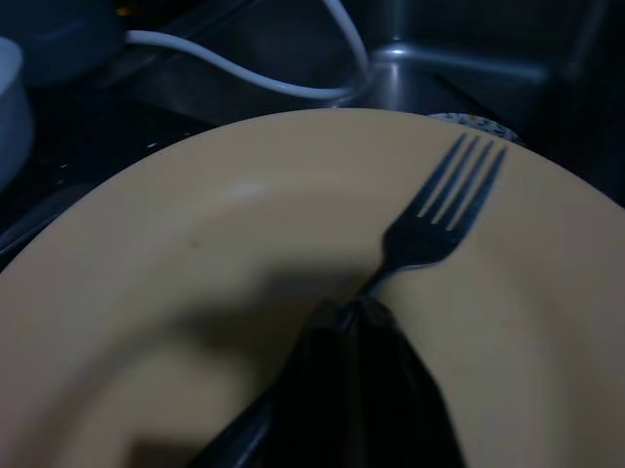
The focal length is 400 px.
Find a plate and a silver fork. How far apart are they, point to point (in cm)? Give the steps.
Plate: pixel (154, 307), depth ≈ 13.4 cm
Silver fork: pixel (426, 233), depth ≈ 13.4 cm
Gap in the image plane ≈ 9.6 cm
Depth gap = 13.4 - 13.4 = 0.0 cm
Straight-line distance = √(gap in the image plane² + depth gap²) = √(9.6² + 0.0²) = 9.6 cm
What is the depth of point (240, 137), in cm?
16.2
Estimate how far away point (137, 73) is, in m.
0.320
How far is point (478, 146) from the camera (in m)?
0.148
